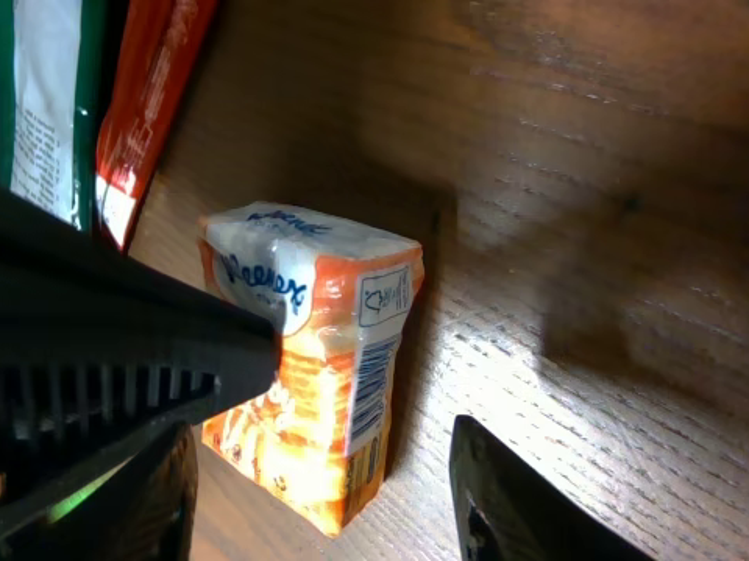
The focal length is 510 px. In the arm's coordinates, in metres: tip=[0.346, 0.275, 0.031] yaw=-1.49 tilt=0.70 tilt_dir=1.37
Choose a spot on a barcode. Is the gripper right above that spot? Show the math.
Barcode: pixel (365, 396)
Spot straight below the gripper: (392, 407)
Error right in the picture ≈ -0.004 m
Error up in the picture ≈ 0.003 m
Picture right, in the arm's axes = (cos(yaw), sin(yaw)) = (cos(-1.49), sin(-1.49)) = (0.081, -0.997)
Picture up, in the arm's axes = (-sin(yaw), cos(yaw)) = (0.997, 0.081)
Move = error right × picture right + error up × picture up = -0.004 × (0.081, -0.997) + 0.003 × (0.997, 0.081) = (0.003, 0.004) m
New position = tip + move = (0.346, 0.275) + (0.003, 0.004) = (0.349, 0.279) m
Length of the move = √(0.003² + 0.004²) = 0.005 m
Lined up (within 0.02 m)? 0.005 < 0.02, so yes
